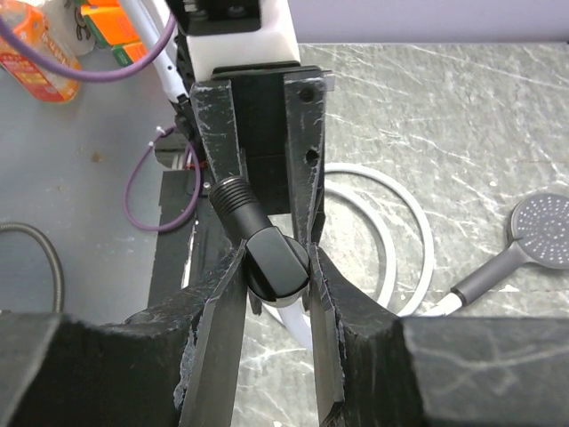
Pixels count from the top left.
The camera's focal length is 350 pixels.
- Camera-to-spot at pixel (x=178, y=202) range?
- The depth is 0.570 metres.
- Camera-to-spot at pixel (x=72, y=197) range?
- The depth is 0.581 metres.
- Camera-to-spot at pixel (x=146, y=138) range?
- The depth is 0.627 metres.
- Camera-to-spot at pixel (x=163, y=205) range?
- The depth is 0.569 metres.
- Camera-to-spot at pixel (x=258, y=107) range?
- The depth is 0.193 metres.
